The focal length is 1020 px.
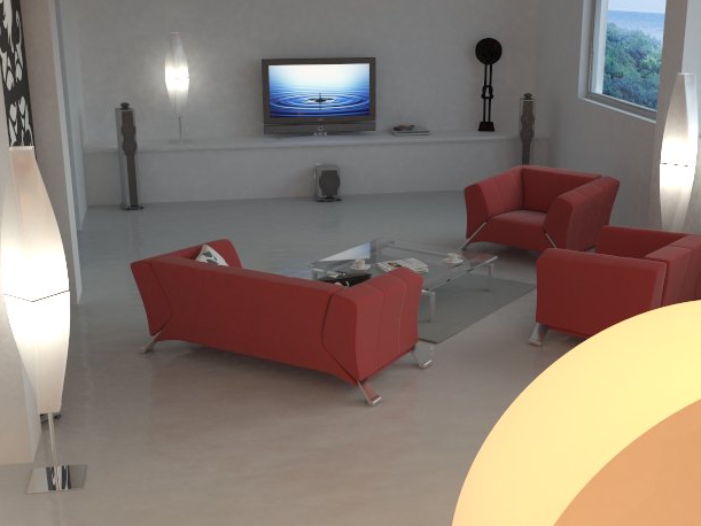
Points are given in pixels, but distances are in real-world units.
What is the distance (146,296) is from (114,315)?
1152 millimetres

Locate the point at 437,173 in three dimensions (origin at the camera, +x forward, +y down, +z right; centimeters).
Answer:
(1236, -108, 106)

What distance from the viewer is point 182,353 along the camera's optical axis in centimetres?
724

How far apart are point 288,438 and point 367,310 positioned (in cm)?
92

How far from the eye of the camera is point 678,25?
339 inches

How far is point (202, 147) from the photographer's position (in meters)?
11.8

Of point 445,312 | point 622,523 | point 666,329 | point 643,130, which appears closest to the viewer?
point 622,523

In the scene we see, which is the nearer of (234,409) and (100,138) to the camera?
(234,409)

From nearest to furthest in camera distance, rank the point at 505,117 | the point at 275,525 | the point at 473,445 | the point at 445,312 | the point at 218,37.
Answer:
the point at 275,525 → the point at 473,445 → the point at 445,312 → the point at 218,37 → the point at 505,117

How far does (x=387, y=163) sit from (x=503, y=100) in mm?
1835

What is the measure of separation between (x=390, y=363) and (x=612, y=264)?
1653mm

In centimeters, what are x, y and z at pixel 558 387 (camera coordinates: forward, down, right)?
(265, 33, 55)

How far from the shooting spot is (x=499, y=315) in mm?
7965

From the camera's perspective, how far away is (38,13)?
7.67 m

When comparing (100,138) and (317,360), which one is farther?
(100,138)

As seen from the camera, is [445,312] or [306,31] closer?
[445,312]

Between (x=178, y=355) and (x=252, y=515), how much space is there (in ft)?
7.64

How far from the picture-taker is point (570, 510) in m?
2.31

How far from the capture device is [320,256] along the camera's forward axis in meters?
9.64

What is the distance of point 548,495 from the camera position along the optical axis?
2.38 meters

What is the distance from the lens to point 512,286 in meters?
8.65

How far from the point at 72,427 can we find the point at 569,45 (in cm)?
774

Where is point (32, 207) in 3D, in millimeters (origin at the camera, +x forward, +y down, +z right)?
(4977, -267, -1534)
